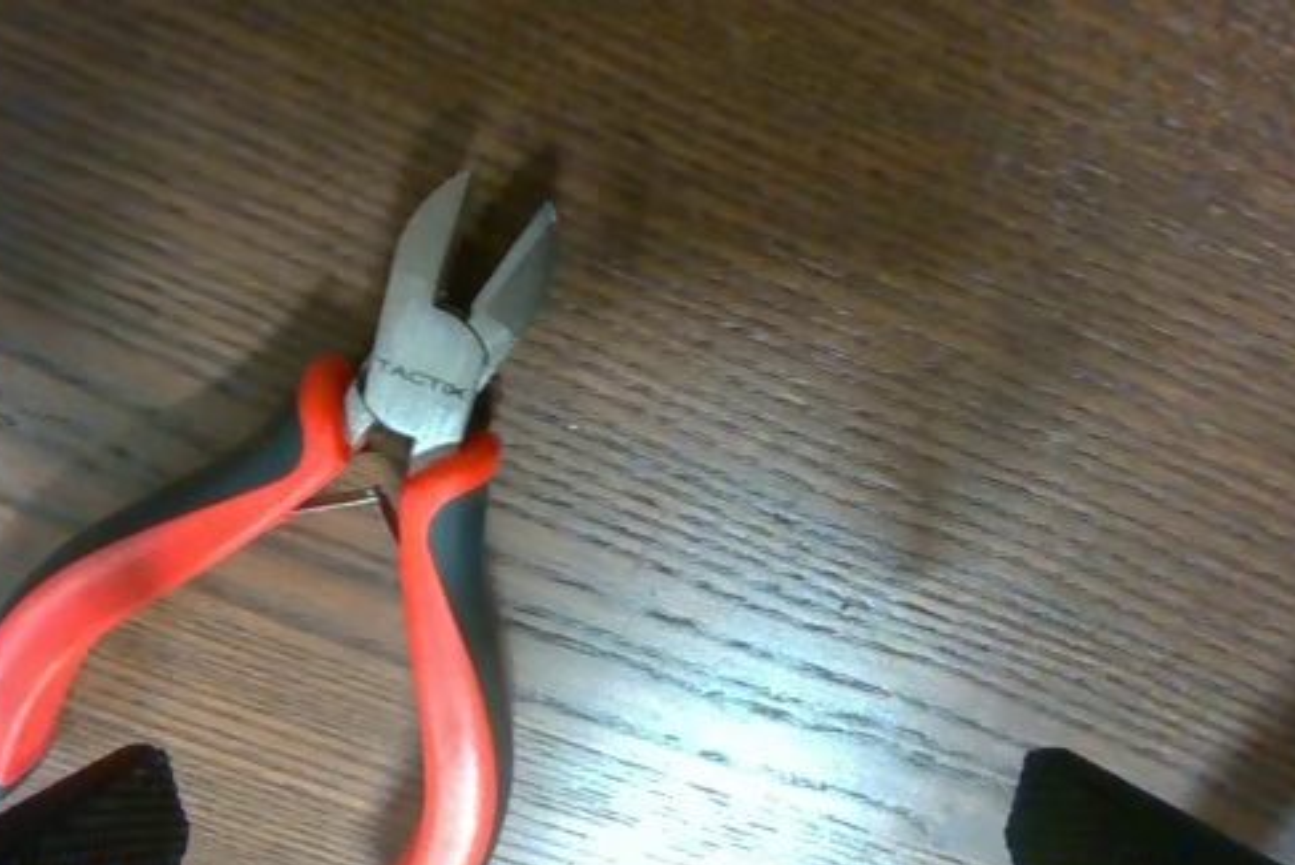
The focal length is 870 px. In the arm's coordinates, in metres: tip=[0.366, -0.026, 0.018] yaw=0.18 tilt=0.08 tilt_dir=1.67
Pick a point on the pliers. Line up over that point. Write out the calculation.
Pliers: at (139, 554)
Spot straight below the gripper: (589, 653)
Gap right in the picture ≈ -0.054 m
Gap up in the picture ≈ 0.020 m
Picture right, in the arm's axes = (cos(yaw), sin(yaw)) = (cos(0.18), sin(0.18)) = (0.984, 0.179)
Picture up, in the arm's axes = (-sin(yaw), cos(yaw)) = (-0.179, 0.984)
Move = gap right * picture right + gap up * picture up = -0.054 * (0.984, 0.179) + 0.020 * (-0.179, 0.984) = (-0.057, 0.010) m
New position = tip + move = (0.366, -0.026) + (-0.057, 0.010) = (0.309, -0.016) m
Length of the move = sqrt((-0.057)^2 + 0.010^2) = 0.058 m
Lined up before the move (within 0.02 m)? 0.058 >= 0.02, so no
